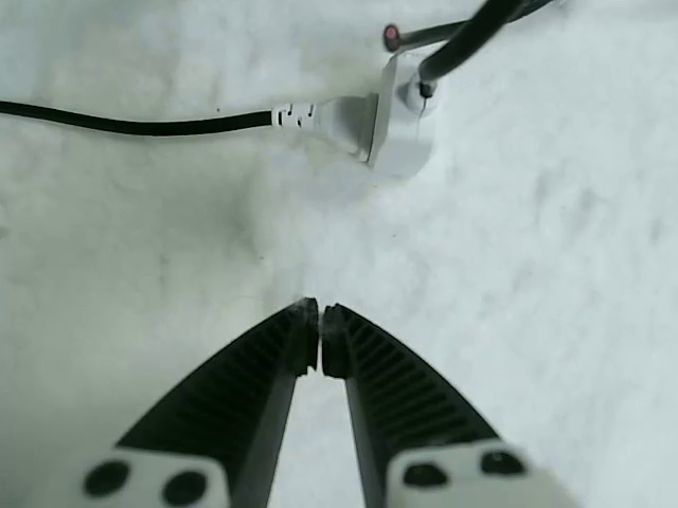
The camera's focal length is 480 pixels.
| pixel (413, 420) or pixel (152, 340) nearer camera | Pixel (413, 420). |
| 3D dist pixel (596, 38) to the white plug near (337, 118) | 11.1 centimeters. |
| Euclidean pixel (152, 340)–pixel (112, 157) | 7.2 centimeters. |
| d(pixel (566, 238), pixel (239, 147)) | 13.3 centimeters. |
